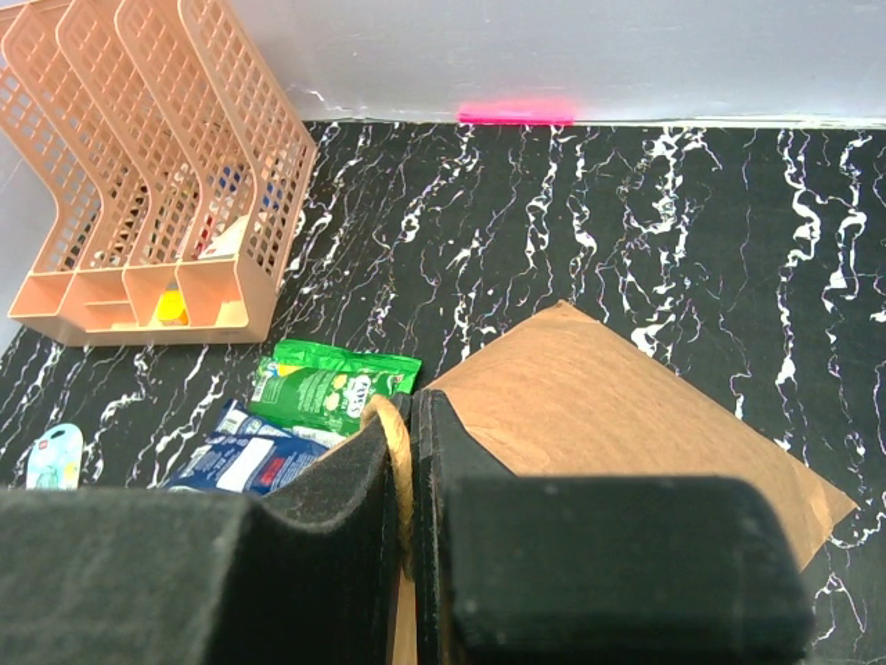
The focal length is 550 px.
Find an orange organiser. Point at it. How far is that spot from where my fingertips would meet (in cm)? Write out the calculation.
Where the fingertips would meet: at (414, 399), depth ≈ 14.9 cm
Orange organiser: at (176, 225), depth ≈ 74.7 cm
Forward = object depth - fingertip depth = 74.7 - 14.9 = 59.8 cm
Right of the fingertips ≈ -36.1 cm
Down from the fingertips ≈ -17.2 cm
Distance = √(forward² + right² + down²) = √(59.8² + (-36.1)² + (-17.2)²) = 71.9 cm
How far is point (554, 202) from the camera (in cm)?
64.6
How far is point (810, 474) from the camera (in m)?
0.440
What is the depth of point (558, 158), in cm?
67.3
